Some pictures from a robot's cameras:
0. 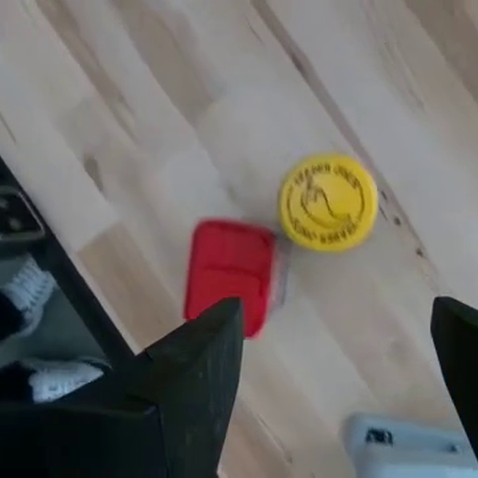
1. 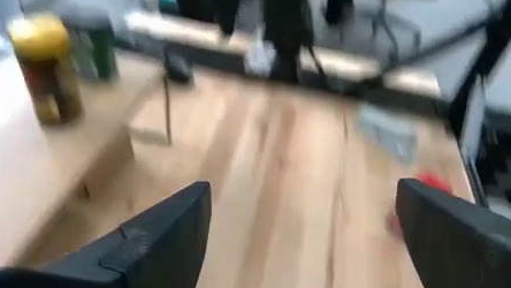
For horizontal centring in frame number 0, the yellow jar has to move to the left.
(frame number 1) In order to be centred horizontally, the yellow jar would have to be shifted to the right.
